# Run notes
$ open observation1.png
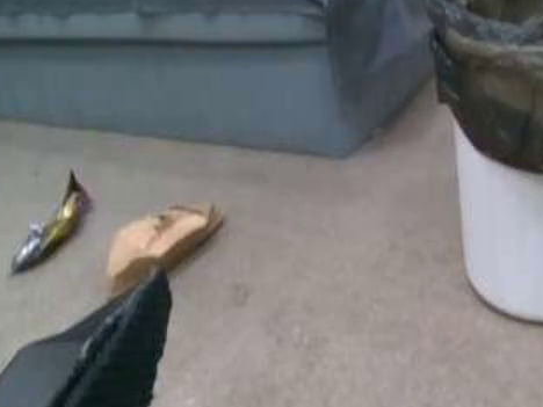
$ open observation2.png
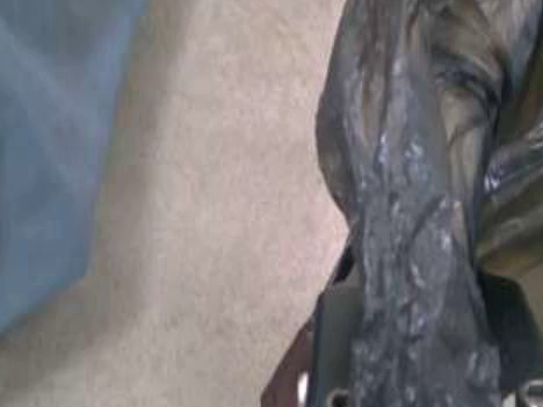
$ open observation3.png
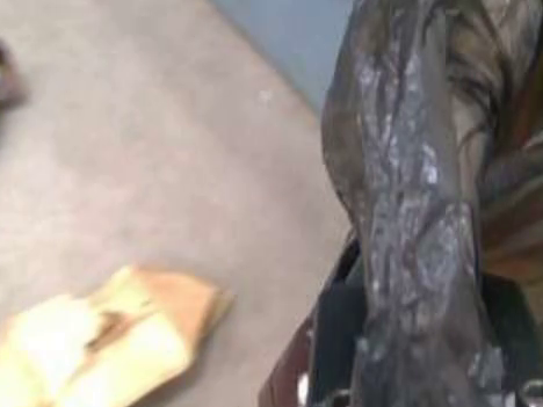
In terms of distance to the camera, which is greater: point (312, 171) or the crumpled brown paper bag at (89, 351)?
point (312, 171)
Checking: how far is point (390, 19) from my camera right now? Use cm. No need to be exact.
12
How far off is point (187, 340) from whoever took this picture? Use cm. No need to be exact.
47
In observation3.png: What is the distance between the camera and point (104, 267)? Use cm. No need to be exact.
53
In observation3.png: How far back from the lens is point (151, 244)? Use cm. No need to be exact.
55
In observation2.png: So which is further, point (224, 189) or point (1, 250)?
point (224, 189)
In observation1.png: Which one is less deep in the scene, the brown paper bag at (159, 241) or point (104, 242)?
brown paper bag at (159, 241)
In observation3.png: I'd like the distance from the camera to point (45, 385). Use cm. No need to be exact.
43
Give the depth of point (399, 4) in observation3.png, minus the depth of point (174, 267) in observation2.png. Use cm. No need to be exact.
-43
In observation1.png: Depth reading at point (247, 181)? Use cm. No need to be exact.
106
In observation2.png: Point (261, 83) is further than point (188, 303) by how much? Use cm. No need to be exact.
15
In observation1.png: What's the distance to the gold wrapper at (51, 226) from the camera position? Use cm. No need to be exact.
97
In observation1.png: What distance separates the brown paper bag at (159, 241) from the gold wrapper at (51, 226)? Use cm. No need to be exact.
23
